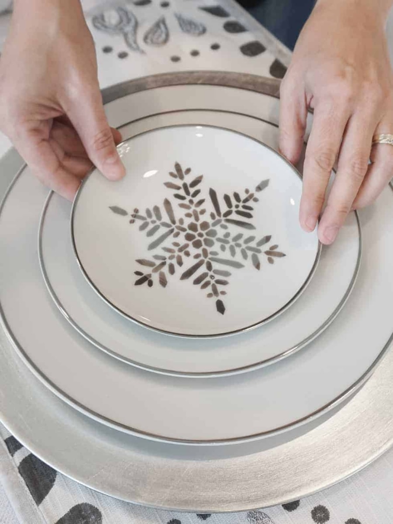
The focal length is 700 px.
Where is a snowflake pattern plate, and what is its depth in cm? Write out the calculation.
Position in the image: (194, 232)
Endpoints: (71, 219), (318, 244)
Span in the image = sqrt((318 - 71)**2 + (244 - 219)**2) = 248 px
Actual span ~ 16.0 cm
Depth = focal length * actual span / span in the image = 700 * 16.0 / 248 = 45.2 cm
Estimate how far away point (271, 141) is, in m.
0.478
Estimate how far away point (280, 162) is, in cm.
46.3
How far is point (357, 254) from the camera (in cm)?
41.7
